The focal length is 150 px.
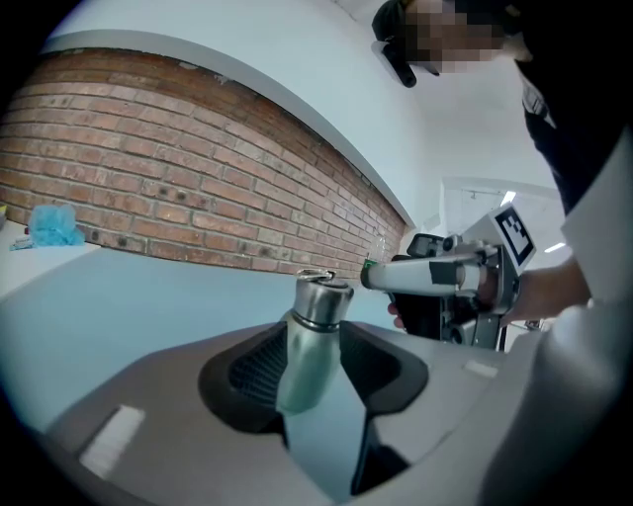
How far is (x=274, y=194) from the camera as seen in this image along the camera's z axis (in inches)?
21.62

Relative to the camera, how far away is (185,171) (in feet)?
1.118

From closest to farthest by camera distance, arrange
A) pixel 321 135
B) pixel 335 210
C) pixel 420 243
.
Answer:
pixel 321 135, pixel 335 210, pixel 420 243

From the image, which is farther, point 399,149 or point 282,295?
point 399,149

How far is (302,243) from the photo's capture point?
26.89 inches

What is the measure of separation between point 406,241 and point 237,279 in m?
1.631

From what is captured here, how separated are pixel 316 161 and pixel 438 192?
146.2 centimetres

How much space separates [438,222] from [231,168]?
1.987 metres

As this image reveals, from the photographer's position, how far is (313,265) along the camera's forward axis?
0.754 metres

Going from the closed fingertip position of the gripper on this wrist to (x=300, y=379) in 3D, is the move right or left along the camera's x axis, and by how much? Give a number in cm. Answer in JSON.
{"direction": "left", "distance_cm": 2.0}

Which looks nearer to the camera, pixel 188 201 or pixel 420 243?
pixel 188 201

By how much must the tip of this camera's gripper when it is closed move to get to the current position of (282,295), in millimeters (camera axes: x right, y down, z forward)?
(-103, 75, 320)

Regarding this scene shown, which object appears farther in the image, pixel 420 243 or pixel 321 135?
pixel 420 243

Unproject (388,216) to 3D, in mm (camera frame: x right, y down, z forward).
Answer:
(630, -306, 1200)

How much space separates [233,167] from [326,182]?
0.431 m

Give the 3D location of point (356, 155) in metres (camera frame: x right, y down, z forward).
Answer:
(0.204, -0.474, 0.648)

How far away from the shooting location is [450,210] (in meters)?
1.484

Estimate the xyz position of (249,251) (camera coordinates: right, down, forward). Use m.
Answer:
(-0.242, -0.004, 0.537)

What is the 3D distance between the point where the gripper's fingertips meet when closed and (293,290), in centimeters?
40.9

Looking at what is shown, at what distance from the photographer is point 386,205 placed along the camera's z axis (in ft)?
3.701

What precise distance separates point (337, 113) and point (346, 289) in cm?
72.3

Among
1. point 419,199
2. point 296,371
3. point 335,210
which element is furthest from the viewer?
point 419,199

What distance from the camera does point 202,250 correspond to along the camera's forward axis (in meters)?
0.427

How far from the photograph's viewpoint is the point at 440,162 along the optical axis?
4.268 ft

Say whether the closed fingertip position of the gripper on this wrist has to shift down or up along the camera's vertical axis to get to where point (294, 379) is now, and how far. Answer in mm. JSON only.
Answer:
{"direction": "down", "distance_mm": 51}

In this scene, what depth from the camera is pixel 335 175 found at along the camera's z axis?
728 millimetres

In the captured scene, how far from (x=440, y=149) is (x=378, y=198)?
1.384 metres
